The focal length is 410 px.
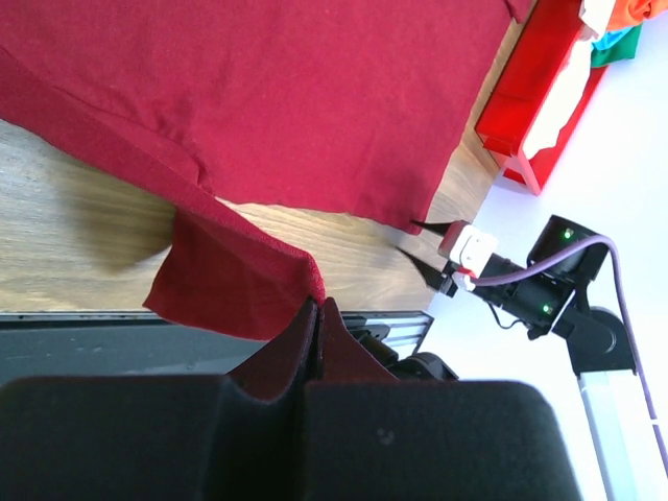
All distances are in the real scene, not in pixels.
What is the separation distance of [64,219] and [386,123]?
1.006 ft

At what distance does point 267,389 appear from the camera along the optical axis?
71 millimetres

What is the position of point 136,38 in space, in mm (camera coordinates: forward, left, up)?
(213, 106, 114)

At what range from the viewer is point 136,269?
280mm

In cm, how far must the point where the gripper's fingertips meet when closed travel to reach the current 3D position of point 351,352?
5.6

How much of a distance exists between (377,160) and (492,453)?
42.8 cm

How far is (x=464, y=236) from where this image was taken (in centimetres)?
40.8

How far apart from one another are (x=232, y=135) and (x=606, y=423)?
45.8 centimetres

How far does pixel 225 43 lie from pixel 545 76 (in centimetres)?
47.1

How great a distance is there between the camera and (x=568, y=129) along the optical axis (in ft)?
2.555

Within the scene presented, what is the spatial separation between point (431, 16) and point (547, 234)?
0.263 metres

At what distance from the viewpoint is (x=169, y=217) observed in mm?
281

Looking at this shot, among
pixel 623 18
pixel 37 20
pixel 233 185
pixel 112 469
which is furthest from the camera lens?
pixel 623 18

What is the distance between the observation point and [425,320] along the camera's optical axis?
849 millimetres

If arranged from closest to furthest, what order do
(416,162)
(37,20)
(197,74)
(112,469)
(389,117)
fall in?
(112,469) < (37,20) < (197,74) < (389,117) < (416,162)

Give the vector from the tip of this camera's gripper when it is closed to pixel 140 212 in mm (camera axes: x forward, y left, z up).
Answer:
(114, 121, 47)

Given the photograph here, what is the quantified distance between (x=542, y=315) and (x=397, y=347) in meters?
0.379

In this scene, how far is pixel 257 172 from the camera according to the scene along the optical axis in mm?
314

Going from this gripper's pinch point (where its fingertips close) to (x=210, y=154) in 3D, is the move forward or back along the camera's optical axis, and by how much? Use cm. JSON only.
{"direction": "forward", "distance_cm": 12.3}

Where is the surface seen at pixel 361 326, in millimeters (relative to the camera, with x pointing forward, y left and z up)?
(612, -37, -106)

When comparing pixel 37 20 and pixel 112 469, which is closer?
pixel 112 469

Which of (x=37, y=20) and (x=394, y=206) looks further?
(x=394, y=206)

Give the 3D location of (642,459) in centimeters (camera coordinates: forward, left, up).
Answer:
(40.4, -30.5, -20.4)

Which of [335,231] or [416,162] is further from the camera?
[416,162]

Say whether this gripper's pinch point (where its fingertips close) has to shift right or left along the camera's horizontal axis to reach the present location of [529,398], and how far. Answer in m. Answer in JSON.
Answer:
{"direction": "right", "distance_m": 0.022}

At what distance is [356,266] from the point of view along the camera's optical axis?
0.521 metres

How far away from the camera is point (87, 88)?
0.677 ft
